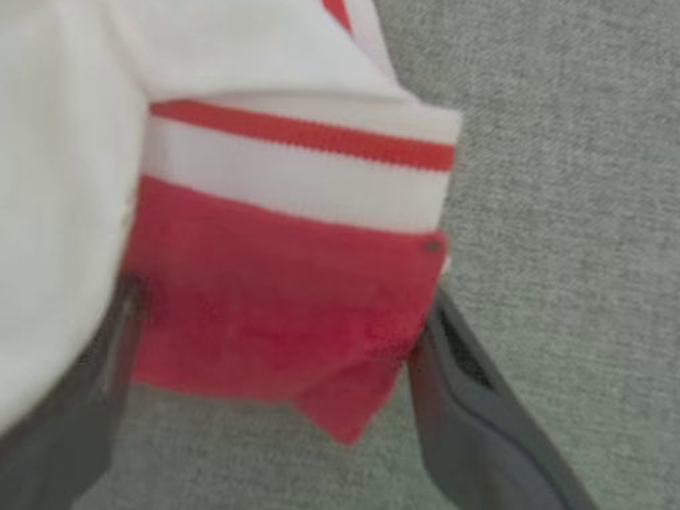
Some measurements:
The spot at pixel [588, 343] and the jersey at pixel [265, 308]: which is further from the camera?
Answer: the spot at pixel [588, 343]
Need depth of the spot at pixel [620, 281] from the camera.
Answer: approx. 122 mm
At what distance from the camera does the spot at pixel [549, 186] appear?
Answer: approx. 122 mm
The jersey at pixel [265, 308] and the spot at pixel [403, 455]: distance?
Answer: approx. 37 mm
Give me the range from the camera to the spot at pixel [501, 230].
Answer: approx. 119 mm
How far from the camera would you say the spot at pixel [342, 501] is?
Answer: approx. 109 mm
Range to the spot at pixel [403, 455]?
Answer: approx. 112 mm
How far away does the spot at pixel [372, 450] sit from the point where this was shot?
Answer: approx. 111 mm
